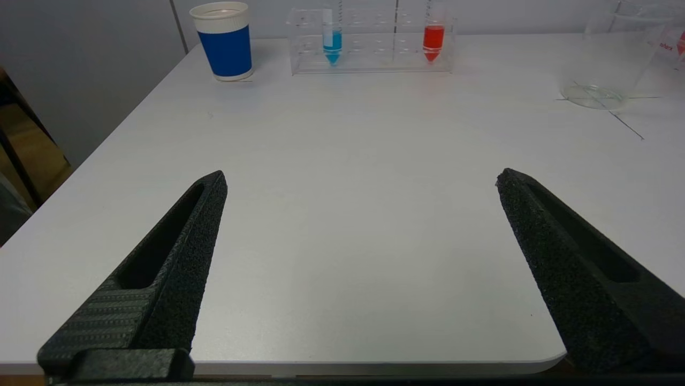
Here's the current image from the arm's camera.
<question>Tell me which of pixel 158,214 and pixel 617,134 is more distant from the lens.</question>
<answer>Pixel 617,134 is the more distant one.</answer>
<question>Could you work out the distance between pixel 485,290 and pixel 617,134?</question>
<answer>~0.288 m</answer>
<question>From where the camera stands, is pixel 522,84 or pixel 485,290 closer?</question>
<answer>Should be pixel 485,290.</answer>
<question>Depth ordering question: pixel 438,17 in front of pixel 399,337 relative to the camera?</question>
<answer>no</answer>
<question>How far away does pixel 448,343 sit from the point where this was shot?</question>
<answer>Maybe 0.219 m.</answer>
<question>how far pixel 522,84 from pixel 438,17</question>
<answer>0.241 m</answer>
